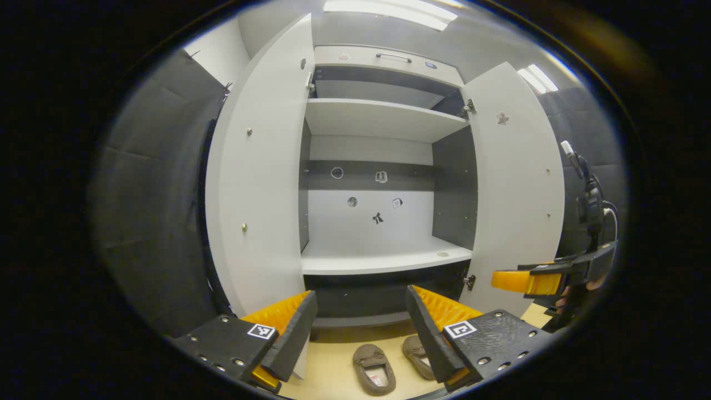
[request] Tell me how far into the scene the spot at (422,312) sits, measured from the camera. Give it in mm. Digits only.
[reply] 98
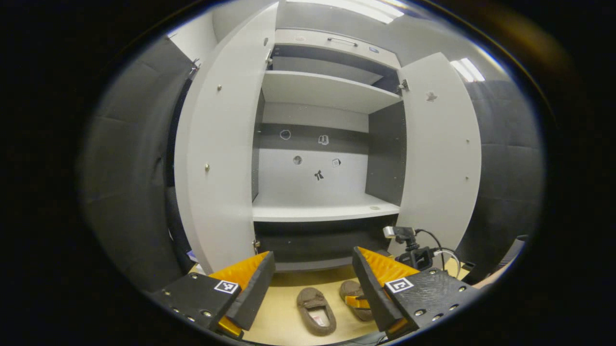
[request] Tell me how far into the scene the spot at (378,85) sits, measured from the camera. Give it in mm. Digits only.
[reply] 556
